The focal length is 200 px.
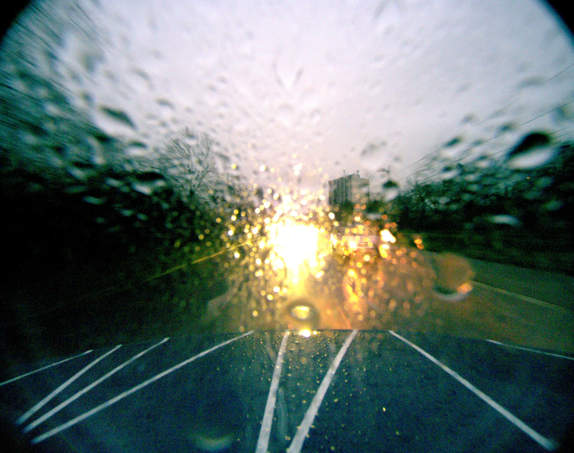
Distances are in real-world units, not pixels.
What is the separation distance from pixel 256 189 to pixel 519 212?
43115 mm

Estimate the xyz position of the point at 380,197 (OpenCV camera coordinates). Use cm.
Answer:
(1917, -646, 4204)

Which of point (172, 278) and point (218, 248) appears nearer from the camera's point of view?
point (172, 278)

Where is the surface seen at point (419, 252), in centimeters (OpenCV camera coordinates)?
(738, 133, 1136)

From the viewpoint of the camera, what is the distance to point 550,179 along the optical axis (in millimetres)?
27668

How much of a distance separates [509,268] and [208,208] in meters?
27.2

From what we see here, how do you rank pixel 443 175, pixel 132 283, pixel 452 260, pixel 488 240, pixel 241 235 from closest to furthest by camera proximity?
pixel 132 283
pixel 452 260
pixel 443 175
pixel 488 240
pixel 241 235

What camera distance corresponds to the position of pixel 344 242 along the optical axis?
9770 mm

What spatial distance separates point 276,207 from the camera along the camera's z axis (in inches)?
2284

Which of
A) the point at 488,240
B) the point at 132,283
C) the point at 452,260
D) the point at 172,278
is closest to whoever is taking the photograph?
the point at 132,283

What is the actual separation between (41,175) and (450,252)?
20511 millimetres

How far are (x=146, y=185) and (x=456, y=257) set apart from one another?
1932 cm

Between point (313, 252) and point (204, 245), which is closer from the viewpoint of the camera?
point (313, 252)

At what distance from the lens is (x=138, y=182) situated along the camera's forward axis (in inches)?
573

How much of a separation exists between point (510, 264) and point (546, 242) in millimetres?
13001

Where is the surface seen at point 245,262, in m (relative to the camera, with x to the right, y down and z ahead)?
(-2.04, 1.64, 9.67)

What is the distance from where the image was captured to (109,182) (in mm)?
14993

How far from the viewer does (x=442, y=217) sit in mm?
47189

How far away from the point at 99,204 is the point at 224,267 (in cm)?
1114

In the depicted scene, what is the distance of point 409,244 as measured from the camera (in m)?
14.0

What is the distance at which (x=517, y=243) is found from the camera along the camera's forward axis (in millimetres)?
14083

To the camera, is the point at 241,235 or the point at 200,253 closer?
the point at 200,253

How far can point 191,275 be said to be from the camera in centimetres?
742
